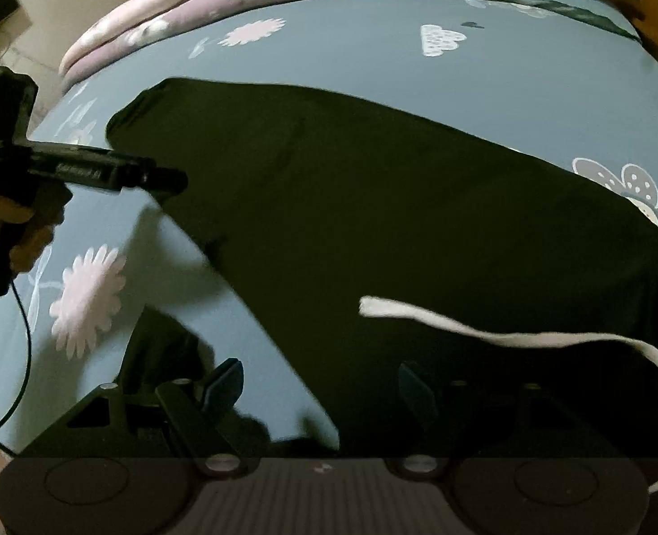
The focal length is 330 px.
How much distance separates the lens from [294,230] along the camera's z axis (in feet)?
0.881

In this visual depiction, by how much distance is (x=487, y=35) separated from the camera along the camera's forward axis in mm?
381

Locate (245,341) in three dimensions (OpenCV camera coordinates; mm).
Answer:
(-60, 52, 230)

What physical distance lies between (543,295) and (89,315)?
1.352 ft

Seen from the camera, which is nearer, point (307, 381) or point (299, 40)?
point (307, 381)

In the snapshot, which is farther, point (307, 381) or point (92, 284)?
point (92, 284)

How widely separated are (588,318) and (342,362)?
0.173 meters

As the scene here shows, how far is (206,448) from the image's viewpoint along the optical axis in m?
0.062

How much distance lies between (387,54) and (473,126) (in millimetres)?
194

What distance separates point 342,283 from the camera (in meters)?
0.235

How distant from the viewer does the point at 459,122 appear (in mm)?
290

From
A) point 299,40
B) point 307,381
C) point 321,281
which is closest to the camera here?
point 307,381

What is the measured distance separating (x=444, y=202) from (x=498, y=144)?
95 mm

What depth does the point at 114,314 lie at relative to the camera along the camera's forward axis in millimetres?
278

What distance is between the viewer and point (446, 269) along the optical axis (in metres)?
0.221

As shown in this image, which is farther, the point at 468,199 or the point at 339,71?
the point at 339,71

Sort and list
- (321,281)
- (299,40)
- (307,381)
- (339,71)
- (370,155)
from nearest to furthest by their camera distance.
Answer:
1. (307,381)
2. (321,281)
3. (370,155)
4. (339,71)
5. (299,40)

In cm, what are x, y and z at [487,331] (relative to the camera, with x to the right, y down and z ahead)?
(10.0, 3.9, 19.2)

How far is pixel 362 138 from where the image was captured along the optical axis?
302mm

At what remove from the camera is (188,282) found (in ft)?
0.884

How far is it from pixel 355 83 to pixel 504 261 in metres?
0.277

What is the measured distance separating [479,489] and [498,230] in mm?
215

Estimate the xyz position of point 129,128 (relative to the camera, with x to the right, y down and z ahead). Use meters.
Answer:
(-0.342, -0.246, 0.468)
